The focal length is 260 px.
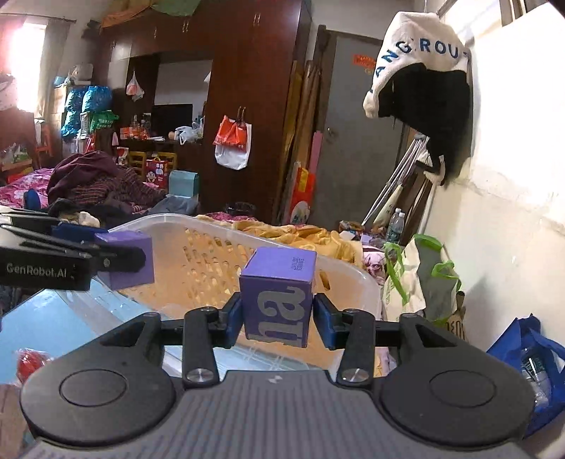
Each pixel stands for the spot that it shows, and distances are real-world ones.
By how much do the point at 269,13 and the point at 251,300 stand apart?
266.1 centimetres

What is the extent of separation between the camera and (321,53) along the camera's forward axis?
7.458 feet

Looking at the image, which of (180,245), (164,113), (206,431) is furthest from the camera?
(164,113)

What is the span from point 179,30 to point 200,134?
1253mm

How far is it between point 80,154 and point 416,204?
6.433 feet

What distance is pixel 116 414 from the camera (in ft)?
0.123

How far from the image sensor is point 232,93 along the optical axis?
2.153m

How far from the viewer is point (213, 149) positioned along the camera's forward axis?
2.373 m

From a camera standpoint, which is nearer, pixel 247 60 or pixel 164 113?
pixel 247 60

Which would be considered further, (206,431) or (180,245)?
(180,245)

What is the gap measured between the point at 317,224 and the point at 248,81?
156.9 cm

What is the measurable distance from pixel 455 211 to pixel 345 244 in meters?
0.538

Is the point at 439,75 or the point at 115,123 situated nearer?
the point at 439,75

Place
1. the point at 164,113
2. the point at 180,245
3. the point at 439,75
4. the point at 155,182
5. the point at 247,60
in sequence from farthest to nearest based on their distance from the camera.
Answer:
1. the point at 164,113
2. the point at 155,182
3. the point at 247,60
4. the point at 439,75
5. the point at 180,245

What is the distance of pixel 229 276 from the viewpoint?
324 millimetres

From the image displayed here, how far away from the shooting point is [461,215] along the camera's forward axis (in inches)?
36.19

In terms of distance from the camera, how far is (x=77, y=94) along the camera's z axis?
2.110m

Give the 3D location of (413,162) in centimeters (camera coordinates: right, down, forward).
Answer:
(84.0, -46.1, 145.7)

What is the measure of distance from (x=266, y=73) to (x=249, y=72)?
0.165m

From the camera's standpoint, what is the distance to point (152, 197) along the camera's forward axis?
143.2 cm

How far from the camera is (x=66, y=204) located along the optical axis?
77.8 centimetres

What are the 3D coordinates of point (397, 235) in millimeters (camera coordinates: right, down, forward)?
(669, -3, 1396)

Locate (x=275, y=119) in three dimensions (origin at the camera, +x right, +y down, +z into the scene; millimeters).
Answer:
(-34, -1021, 2167)
